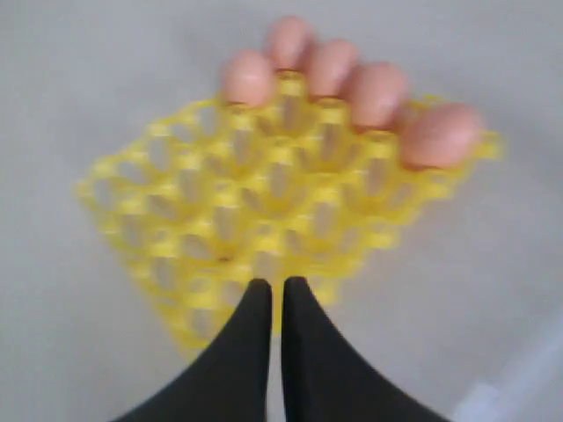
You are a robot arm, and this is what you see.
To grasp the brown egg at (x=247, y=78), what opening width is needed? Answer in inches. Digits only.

1.6

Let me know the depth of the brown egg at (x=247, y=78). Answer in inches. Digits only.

12.9

